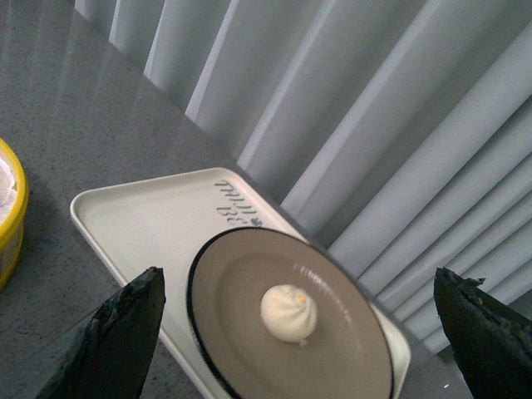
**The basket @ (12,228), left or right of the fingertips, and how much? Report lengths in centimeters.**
left 18.7 cm

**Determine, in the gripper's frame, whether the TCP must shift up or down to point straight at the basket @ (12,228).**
down

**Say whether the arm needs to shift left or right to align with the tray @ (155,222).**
left

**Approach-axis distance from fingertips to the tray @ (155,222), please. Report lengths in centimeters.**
roughly 25.9 cm

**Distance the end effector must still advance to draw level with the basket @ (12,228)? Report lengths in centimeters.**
roughly 11.4 cm

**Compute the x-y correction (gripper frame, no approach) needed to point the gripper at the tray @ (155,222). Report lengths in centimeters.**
left 14.3 cm / down 15.1 cm

